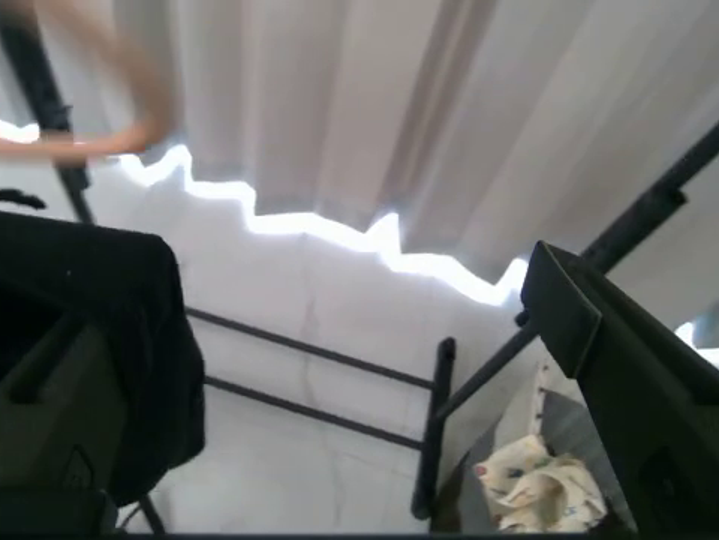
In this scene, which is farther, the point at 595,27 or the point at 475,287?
the point at 475,287

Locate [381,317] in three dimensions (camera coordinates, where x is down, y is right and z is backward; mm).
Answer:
(112, 48, -1162)

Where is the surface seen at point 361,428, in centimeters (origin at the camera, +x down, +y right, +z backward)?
(33.2, 0.2, -101.9)

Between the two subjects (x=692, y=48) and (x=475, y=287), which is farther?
(x=475, y=287)

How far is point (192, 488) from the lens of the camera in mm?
891

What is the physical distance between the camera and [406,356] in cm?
112.4

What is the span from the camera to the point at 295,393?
1033 mm

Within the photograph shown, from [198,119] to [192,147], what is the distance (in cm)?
8.5

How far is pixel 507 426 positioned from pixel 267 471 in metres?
0.487

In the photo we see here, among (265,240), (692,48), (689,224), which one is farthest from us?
(265,240)

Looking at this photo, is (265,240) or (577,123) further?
(265,240)

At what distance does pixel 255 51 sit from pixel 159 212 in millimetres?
499

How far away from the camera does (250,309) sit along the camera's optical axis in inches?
43.83

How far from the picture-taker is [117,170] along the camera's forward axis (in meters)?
1.236

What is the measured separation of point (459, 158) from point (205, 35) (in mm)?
563

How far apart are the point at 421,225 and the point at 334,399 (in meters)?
0.450

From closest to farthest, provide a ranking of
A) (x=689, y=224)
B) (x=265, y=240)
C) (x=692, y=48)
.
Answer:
(x=692, y=48) < (x=689, y=224) < (x=265, y=240)

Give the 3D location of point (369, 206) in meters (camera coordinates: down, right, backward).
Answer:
(-0.152, 0.019, -1.163)

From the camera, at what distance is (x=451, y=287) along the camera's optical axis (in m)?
1.237

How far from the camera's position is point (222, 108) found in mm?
1062

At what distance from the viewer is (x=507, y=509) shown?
0.537 metres

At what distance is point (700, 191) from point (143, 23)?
1.108 m

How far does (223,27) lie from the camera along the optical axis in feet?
2.997
